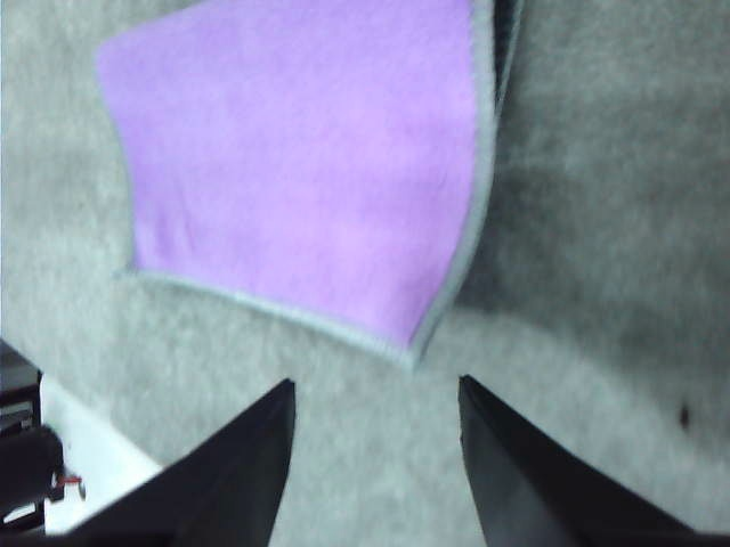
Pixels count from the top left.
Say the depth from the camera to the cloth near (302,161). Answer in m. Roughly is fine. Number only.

0.21

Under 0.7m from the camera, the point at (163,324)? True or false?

True

